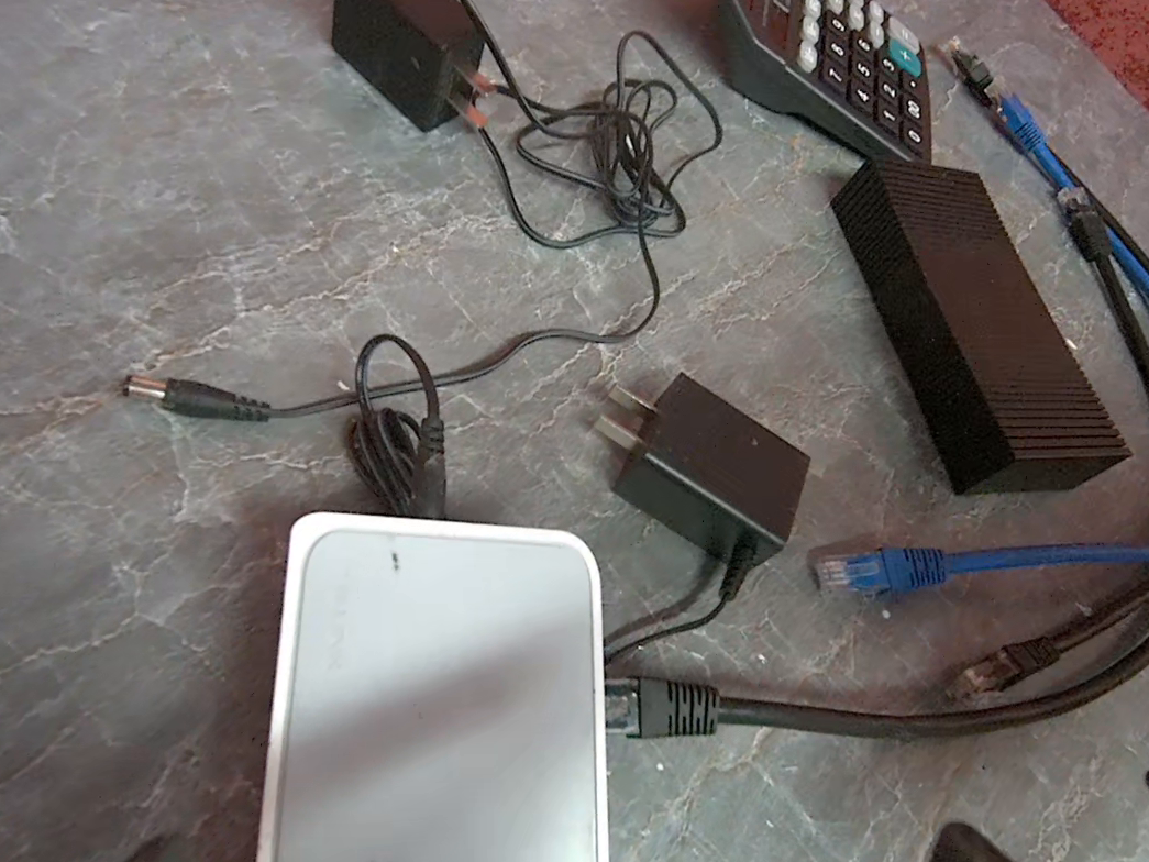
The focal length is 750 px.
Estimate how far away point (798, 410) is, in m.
0.277
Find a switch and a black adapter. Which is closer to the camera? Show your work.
Switch: at (427, 822), depth ~ 14.7 cm
Black adapter: at (713, 467), depth ~ 21.8 cm
Comparison: 14.7 < 21.8
Answer: switch
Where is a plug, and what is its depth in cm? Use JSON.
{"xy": [665, 709], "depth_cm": 17.8}
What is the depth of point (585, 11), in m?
0.348
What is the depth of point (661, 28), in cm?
36.3
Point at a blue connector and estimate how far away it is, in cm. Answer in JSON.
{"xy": [883, 572], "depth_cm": 24.2}
